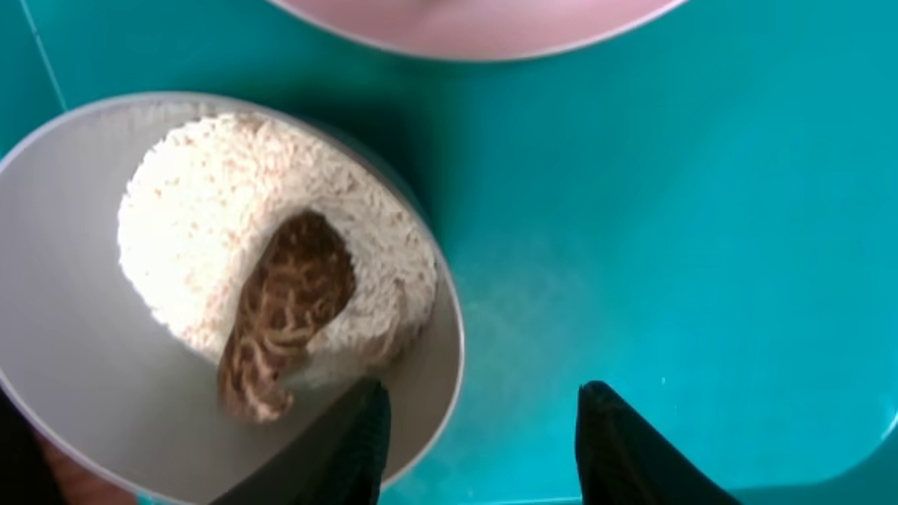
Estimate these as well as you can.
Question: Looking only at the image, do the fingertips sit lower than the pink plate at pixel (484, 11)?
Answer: yes

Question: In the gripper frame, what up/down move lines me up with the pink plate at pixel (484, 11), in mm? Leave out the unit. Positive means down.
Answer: -62

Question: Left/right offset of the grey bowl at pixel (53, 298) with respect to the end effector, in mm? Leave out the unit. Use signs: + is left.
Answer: +115

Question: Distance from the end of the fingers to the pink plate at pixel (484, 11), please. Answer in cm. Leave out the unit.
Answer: 9.1

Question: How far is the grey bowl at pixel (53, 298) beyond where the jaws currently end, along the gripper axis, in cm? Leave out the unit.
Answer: 4.3

